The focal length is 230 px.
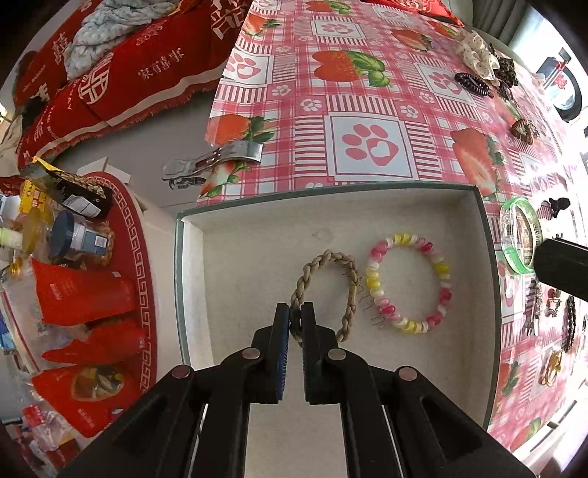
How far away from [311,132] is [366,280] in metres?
0.127

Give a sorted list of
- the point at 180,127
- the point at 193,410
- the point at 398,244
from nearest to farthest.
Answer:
1. the point at 193,410
2. the point at 398,244
3. the point at 180,127

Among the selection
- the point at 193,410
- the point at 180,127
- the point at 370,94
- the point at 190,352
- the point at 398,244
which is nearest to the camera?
the point at 193,410

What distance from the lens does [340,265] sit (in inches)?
5.73

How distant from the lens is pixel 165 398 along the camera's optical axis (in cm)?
5.3

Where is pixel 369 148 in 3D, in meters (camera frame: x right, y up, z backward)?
(0.060, 0.084, -0.166)

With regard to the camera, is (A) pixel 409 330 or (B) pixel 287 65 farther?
(B) pixel 287 65

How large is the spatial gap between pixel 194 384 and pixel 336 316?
98 millimetres

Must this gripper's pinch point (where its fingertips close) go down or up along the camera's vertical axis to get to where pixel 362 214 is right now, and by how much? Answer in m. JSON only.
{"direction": "up", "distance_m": 0.059}

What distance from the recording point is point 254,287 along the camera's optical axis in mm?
148

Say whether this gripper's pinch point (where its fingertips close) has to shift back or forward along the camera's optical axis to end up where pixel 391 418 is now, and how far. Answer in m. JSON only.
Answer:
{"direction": "back", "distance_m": 0.075}

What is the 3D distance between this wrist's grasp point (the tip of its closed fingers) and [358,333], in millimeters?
46

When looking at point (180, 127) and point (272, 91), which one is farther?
point (180, 127)

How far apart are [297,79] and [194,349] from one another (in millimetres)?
256

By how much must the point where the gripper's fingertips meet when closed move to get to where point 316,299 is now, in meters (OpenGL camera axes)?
(0.013, 0.004, -0.013)

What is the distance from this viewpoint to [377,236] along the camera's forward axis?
0.146 metres

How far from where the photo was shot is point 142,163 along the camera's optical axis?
807 millimetres

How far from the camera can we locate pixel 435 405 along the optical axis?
0.047 meters

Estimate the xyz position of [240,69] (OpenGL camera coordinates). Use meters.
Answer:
(-0.062, 0.201, -0.187)

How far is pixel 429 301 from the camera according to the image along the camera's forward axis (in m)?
0.136

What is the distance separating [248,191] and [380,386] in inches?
6.14

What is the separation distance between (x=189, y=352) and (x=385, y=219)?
0.508 ft

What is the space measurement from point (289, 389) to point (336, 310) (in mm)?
64

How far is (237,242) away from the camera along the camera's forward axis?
153mm

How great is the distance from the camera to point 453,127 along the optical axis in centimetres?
16.6

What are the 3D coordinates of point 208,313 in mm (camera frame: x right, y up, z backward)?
(-62, -44, -149)

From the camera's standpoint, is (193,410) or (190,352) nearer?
(193,410)
